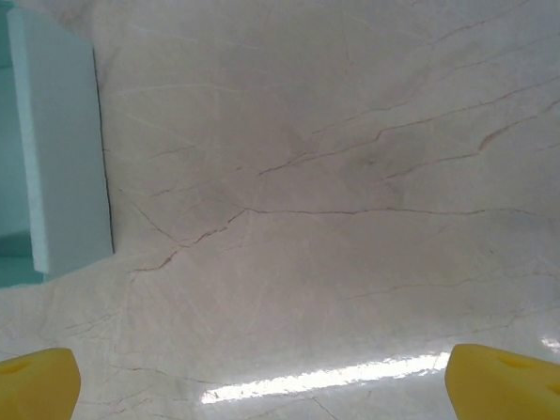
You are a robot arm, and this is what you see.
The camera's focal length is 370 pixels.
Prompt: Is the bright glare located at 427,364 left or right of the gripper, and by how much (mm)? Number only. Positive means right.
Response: +65

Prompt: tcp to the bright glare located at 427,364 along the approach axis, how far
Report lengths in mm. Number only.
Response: 37

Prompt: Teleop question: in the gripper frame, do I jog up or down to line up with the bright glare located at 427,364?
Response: down

